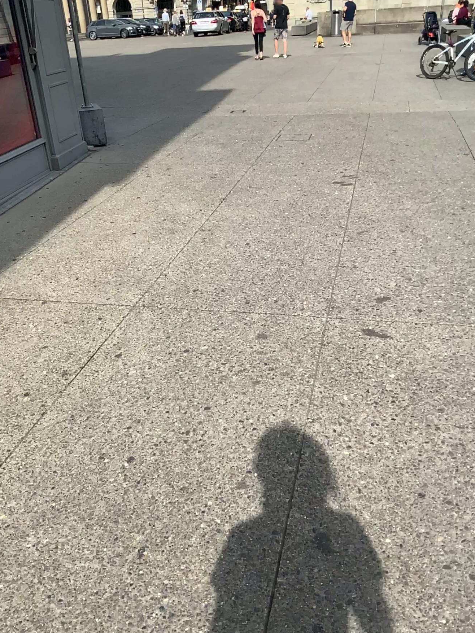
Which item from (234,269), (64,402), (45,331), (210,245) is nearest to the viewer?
(64,402)

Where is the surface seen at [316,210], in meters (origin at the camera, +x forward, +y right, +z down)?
(4.71, 0.64, -0.87)

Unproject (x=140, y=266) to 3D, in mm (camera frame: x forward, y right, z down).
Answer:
(3901, -661, -336)

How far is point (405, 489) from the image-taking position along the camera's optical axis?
199 cm

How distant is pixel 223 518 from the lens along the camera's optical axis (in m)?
1.93

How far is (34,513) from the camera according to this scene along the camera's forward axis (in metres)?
1.99

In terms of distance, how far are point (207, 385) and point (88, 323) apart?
3.16 feet

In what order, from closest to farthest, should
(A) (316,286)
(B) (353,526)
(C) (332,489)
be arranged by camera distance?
(B) (353,526)
(C) (332,489)
(A) (316,286)

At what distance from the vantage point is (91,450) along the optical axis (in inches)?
89.1

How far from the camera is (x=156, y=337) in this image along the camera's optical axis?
3.04 m

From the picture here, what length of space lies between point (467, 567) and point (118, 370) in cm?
172

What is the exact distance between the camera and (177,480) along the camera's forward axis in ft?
6.89

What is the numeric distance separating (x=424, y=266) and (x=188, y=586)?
8.48 ft

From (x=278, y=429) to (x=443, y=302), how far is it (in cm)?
141

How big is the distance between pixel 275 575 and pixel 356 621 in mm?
263

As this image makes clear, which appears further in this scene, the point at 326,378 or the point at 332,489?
the point at 326,378

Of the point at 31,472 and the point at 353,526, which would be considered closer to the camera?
the point at 353,526

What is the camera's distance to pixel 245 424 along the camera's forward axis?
93.3 inches

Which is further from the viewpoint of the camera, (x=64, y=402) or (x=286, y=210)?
(x=286, y=210)

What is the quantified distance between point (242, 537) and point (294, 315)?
1.52 meters

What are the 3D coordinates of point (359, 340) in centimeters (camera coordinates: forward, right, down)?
(289, 61, 12)

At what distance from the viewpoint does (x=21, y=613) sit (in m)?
1.67

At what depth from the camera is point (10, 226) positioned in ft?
15.8
